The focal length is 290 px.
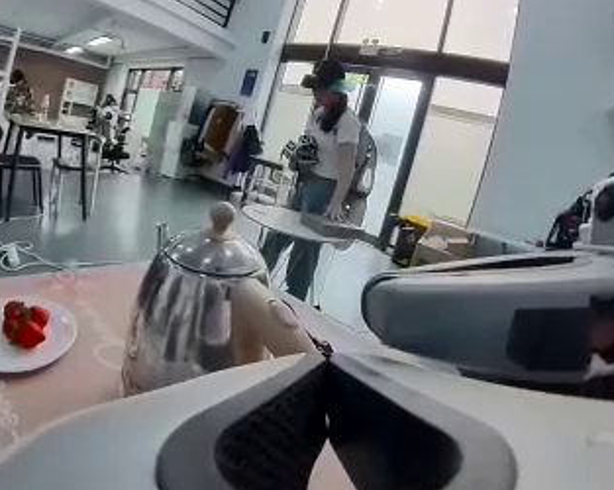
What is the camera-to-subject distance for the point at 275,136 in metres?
4.32

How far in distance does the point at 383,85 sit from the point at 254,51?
2145mm

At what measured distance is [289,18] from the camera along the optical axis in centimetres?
381.4

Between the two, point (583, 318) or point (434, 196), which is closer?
point (583, 318)

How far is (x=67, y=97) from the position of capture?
415.1 cm

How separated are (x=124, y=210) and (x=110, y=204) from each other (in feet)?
0.68

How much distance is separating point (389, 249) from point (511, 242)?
147.7 centimetres

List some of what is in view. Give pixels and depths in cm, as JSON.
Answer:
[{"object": "kettle", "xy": [189, 300], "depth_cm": 23.9}]

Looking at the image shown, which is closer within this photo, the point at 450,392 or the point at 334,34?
the point at 450,392

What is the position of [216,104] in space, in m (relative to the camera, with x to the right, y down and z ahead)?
(-1.395, -2.098, 4.101)

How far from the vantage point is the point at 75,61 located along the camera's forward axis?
13.271 feet

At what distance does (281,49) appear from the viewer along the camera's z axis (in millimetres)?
3995

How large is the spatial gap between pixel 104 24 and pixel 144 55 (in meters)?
1.39

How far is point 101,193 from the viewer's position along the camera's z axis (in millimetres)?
3052

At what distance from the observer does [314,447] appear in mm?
101

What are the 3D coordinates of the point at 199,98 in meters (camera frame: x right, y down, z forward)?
(-1.831, -2.393, 4.439)

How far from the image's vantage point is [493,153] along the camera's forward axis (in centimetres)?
282.2

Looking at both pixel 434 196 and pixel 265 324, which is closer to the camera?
pixel 265 324
